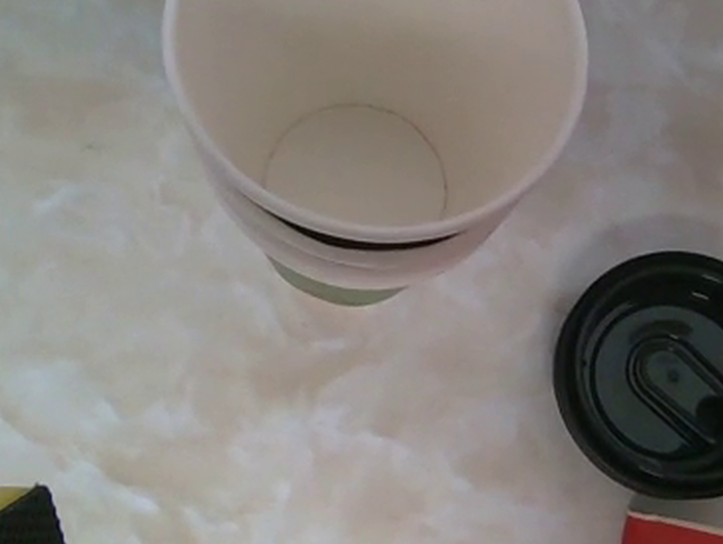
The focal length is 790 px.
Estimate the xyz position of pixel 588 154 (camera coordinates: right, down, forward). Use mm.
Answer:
(97, -50, 327)

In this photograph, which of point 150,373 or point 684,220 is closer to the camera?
point 150,373

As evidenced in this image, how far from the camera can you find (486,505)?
294 mm

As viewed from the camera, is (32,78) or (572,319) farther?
(32,78)

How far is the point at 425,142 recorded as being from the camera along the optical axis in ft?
0.869

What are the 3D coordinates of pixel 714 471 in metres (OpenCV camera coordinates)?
(0.126, 0.072, 0.271)

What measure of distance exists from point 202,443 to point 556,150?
0.619 ft

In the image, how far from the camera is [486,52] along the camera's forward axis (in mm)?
197

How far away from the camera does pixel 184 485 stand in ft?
0.952

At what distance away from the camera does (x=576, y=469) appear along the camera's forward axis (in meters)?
0.299

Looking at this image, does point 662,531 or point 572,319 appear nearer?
point 662,531

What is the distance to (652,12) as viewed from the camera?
0.345 m

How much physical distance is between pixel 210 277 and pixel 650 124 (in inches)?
7.78

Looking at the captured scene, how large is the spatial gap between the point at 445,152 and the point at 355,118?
0.108 feet

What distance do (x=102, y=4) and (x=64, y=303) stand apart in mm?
124

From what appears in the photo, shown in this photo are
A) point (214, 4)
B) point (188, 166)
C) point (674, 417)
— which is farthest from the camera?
point (188, 166)

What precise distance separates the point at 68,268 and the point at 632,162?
0.231m

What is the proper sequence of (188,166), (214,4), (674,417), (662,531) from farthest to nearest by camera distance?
1. (188,166)
2. (674,417)
3. (662,531)
4. (214,4)

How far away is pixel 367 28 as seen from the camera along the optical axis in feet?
0.707

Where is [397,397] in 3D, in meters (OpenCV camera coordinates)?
(0.014, 0.048, 0.301)

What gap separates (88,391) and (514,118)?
189mm

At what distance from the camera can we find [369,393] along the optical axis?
301 millimetres

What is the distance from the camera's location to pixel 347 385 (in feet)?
0.988
